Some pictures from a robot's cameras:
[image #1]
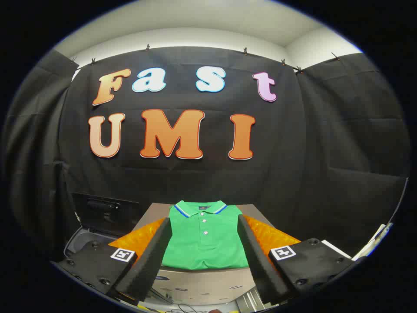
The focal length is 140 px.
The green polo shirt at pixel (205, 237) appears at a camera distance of 288 millimeters.
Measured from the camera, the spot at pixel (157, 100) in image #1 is 748 millimeters away.
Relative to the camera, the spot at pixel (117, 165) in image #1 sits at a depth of 770 millimeters.
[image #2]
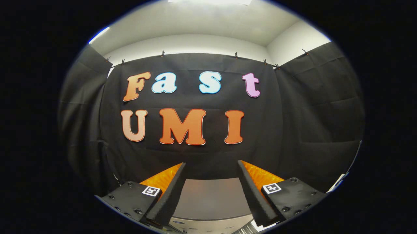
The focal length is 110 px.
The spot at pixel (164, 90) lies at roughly 781 millimeters from the camera.
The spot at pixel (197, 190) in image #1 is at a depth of 854 millimeters.
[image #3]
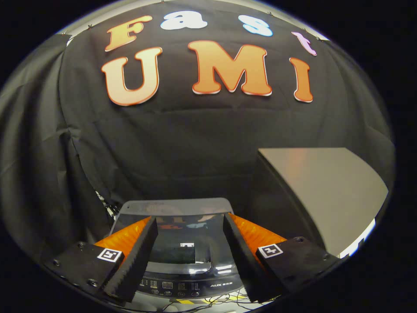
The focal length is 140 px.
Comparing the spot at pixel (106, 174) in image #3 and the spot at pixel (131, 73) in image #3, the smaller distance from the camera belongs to the spot at pixel (131, 73) in image #3.
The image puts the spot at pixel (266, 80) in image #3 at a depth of 501 millimeters.
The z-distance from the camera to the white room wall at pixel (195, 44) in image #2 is 1114 millimeters.
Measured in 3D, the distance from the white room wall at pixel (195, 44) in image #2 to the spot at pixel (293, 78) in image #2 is 1356 millimeters.
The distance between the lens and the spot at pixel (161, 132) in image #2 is 759 millimeters.
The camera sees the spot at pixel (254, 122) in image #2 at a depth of 860 millimeters.
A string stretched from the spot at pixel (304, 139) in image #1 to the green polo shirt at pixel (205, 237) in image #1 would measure 1041 millimeters.
